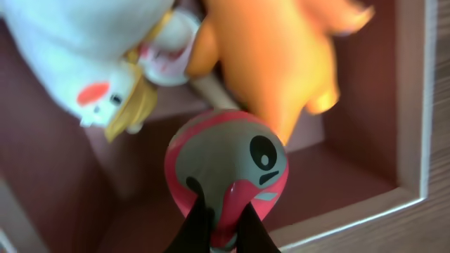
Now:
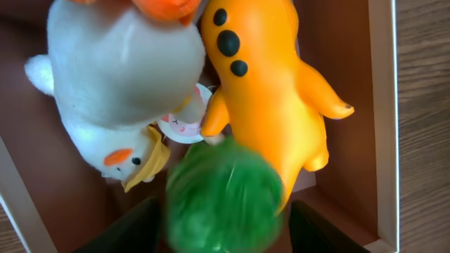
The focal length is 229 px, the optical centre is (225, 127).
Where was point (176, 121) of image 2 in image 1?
[158, 57]
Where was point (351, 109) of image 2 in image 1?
[366, 13]
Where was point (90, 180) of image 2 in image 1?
[69, 126]
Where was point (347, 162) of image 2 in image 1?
[361, 101]
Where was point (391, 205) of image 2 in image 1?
[415, 140]
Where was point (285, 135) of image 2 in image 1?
[284, 60]
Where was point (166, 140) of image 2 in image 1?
[154, 85]
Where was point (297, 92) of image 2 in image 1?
[297, 1]
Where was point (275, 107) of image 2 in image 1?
[271, 22]
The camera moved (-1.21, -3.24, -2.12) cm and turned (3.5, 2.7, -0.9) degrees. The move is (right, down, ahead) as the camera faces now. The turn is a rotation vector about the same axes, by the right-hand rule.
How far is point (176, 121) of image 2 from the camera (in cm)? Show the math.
Match in image 1: (158, 57)
Lens distortion: small
Without the rotation = (158, 57) rotated by (-3.5, -2.7, 0.9) degrees = (148, 70)
Parallax in y = 70 - 121 = -51 px
Pixels from centre = 70 - 127 = -57 px
Depth = (focal length * move down - pixels from centre * move ahead) / parallax = (229 * (-3.24) - (-57) * (-2.12)) / (-51) = (-741.96 - 120.84) / (-51) = -862.8 / (-51) = 16.9 cm
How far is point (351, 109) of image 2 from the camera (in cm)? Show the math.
Match in image 1: (366, 13)
Lens distortion: small
Without the rotation = (366, 13) rotated by (-3.5, -2.7, 0.9) degrees = (350, 35)
Parallax in y = 35 - 109 = -74 px
Pixels from centre = 35 - 127 = -92 px
Depth = (focal length * move down - pixels from centre * move ahead) / parallax = (229 * (-3.24) - (-92) * (-2.12)) / (-74) = (-741.96 - 195.04) / (-74) = -937 / (-74) = 12.7 cm
